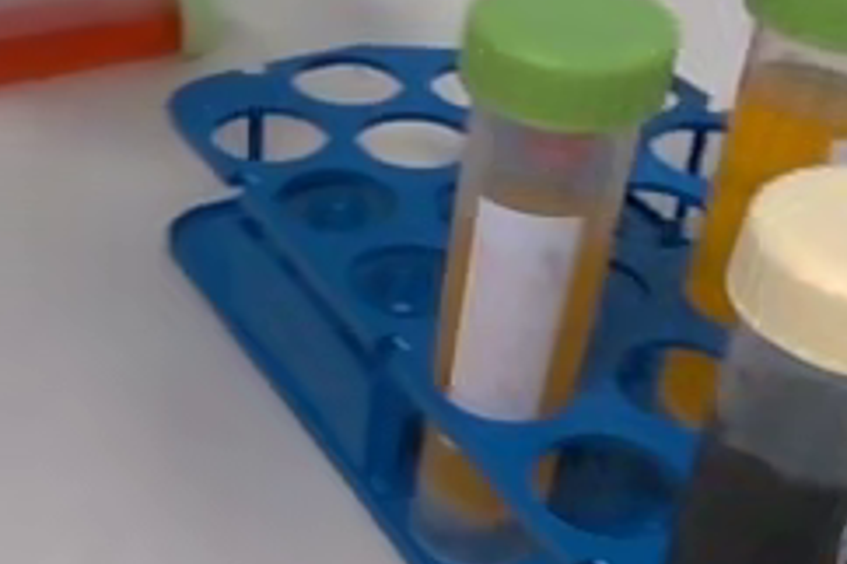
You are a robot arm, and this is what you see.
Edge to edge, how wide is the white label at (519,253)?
Approximately 1.7 cm
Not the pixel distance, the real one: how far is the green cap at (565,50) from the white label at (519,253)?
Approximately 3.6 cm
